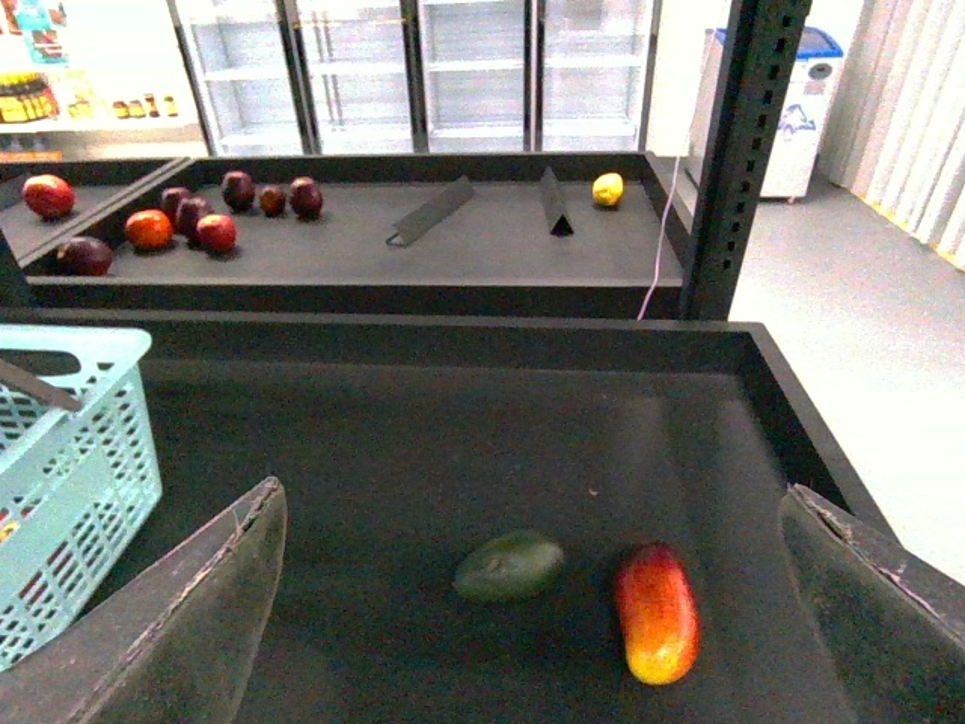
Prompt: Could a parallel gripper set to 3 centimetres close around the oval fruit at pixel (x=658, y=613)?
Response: no

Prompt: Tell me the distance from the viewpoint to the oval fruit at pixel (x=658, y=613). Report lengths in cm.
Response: 45.8 centimetres

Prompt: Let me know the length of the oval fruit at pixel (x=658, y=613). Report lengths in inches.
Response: 4.2 inches

